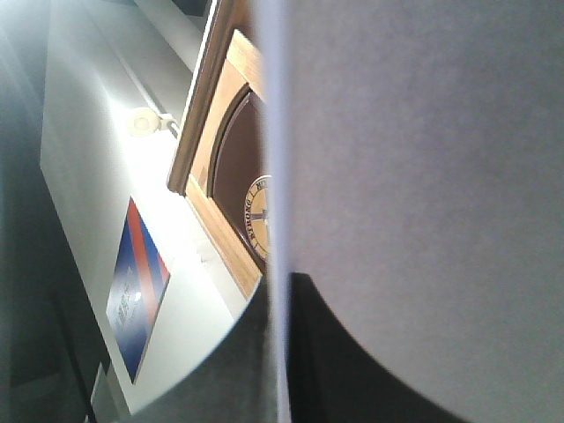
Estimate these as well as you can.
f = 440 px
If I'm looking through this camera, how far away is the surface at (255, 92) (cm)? The surface at (255, 92) sits 89.4cm from the camera.
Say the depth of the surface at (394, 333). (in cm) The distance from the camera to the surface at (394, 333) is 22.5cm.
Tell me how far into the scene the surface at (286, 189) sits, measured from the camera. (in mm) The surface at (286, 189) has a depth from the camera of 225mm.
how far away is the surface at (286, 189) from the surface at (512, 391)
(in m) The real-world distance between the surface at (512, 391) and the surface at (286, 189) is approximately 0.179m.
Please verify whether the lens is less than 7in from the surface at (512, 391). no
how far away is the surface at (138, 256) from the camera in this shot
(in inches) The z-distance from the camera to the surface at (138, 256) is 62.2in.
